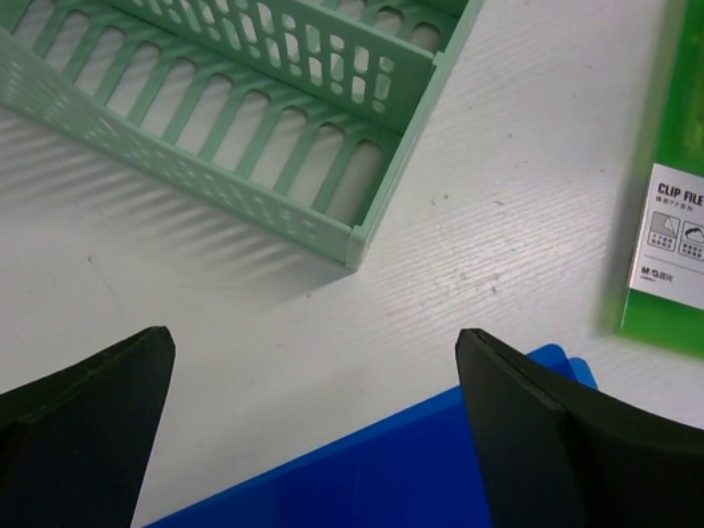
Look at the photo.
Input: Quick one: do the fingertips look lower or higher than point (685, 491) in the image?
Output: The fingertips are higher in the image.
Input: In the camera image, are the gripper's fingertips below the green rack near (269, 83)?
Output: Yes.
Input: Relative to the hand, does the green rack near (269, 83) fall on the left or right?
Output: Hmm, left.
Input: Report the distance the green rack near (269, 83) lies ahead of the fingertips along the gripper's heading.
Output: 188 mm ahead.
